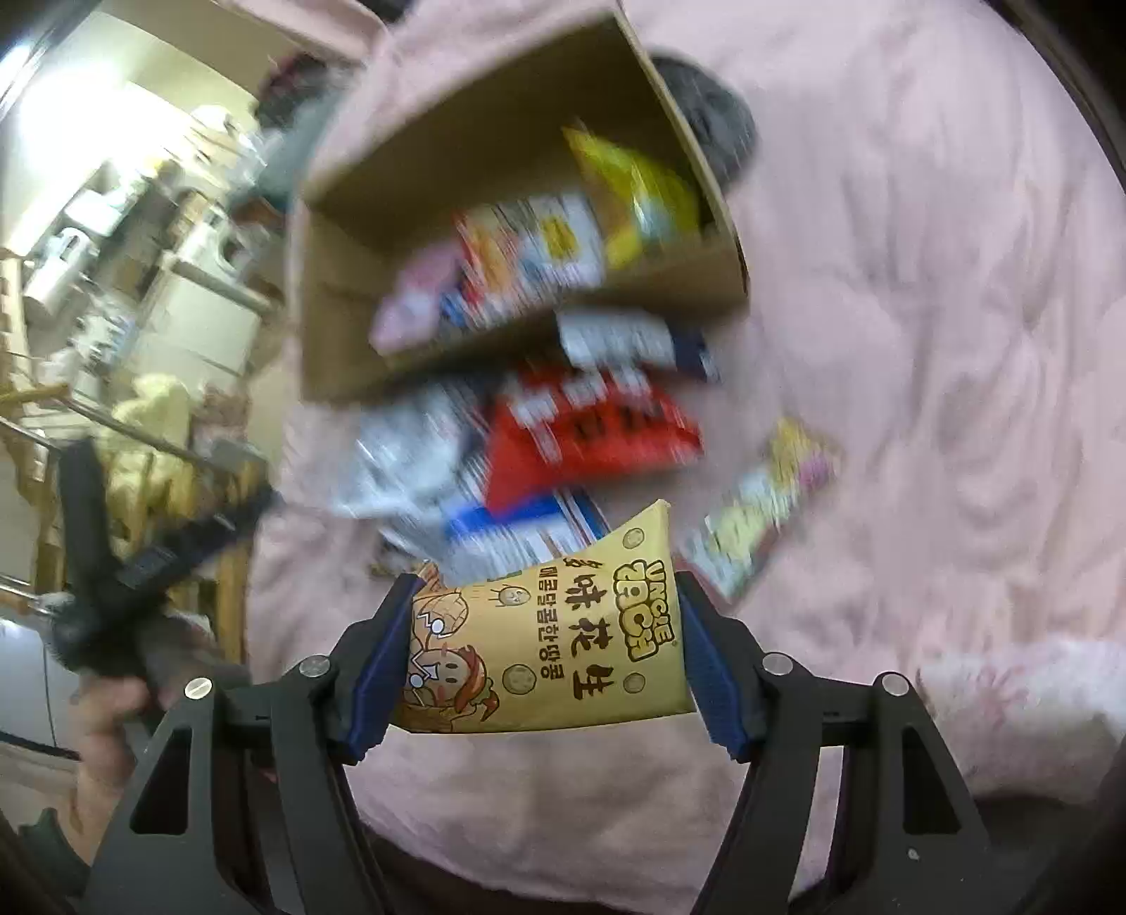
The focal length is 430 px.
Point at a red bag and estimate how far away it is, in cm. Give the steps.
Pixel: (564, 427)
Opposite edges: (489, 448), (671, 400)
Apparent size = √((671 - 489)² + (448 - 400)²) = 188 px
True size ≈ 8.6 cm
Distance from the camera = focal length · true size / apparent size = 430 · 8.6 / 188 = 19.7 cm
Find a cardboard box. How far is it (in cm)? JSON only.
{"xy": [490, 141], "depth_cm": 25.3}
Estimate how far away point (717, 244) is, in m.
0.140
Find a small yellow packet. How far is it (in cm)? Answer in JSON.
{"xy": [572, 640], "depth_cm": 9.2}
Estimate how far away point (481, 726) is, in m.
0.088
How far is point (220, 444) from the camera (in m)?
1.378
